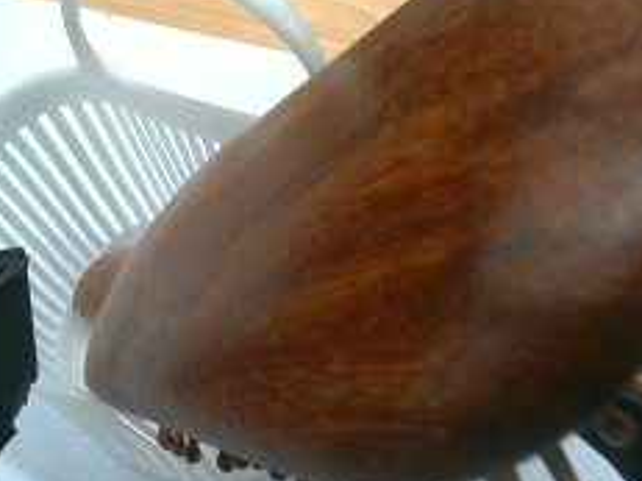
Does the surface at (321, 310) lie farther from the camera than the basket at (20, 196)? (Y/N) N
